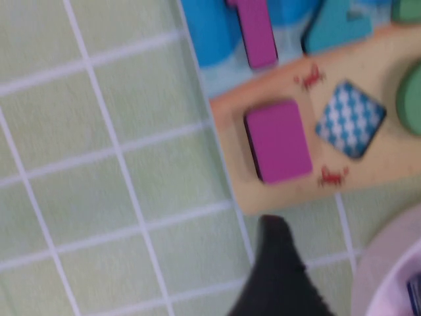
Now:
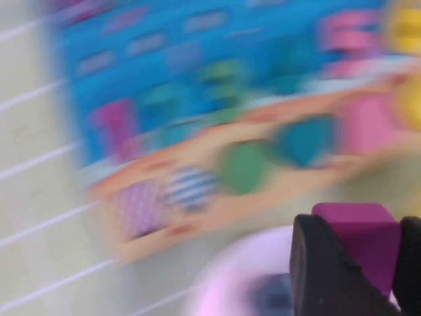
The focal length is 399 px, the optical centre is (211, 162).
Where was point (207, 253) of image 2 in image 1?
[356, 216]
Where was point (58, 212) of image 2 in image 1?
[159, 128]
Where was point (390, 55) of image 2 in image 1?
out of view
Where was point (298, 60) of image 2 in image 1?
out of view
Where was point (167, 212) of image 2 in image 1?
[315, 151]
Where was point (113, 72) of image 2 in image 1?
out of view
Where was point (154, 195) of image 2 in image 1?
[302, 124]
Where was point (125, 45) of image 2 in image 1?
out of view
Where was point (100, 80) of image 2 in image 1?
out of view
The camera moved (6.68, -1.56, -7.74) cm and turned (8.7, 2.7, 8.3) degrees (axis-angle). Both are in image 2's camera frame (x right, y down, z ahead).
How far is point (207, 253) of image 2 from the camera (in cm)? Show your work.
In image 1: (356, 216)
Lens distortion: small
Corrected for the turn = (356, 216) rotated by (-8.7, -2.7, -8.3) degrees = (350, 257)
Shift in x = 350 - 207 = 143 px
Pixels from centre = 350 - 211 = 139 px
Depth = (focal length * move right - pixels from centre * move ahead) / shift = (399 * 6.68 - 139 * (-7.74)) / 143 = (2665.32 - (-1075.86)) / 143 = 3741.18 / 143 = 26.2 cm
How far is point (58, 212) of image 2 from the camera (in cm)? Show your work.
In image 1: (159, 128)
Lens distortion: small
Corrected for the turn = (159, 128) rotated by (-8.7, -2.7, -8.3) degrees = (140, 198)
Shift in x = 140 - 58 = 82 px
Pixels from centre = 140 - 211 = -71 px
Depth = (focal length * move right - pixels from centre * move ahead) / shift = (399 * 6.68 - (-71) * (-7.74)) / 82 = (2665.32 - 549.54) / 82 = 2115.78 / 82 = 25.8 cm
